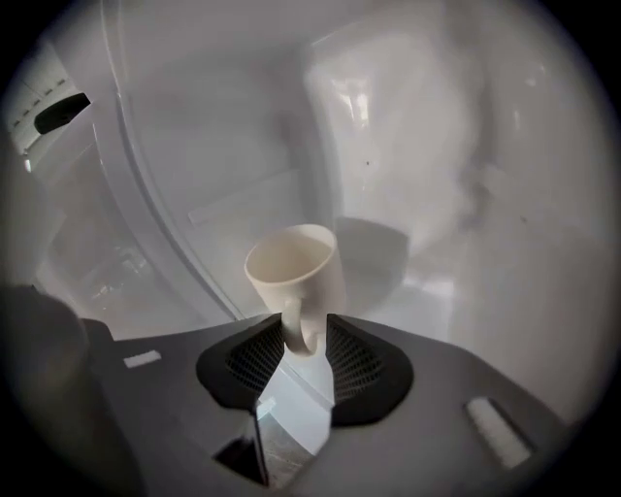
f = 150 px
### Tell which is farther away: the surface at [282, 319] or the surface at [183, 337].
the surface at [282, 319]

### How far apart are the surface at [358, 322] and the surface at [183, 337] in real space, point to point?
9.8 cm

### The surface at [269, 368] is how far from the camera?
7.3 cm

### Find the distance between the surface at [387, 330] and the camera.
6.8 cm

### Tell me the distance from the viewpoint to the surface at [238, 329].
6.9 cm

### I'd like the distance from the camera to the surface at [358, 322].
8.0 cm

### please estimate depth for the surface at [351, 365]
6.6 cm

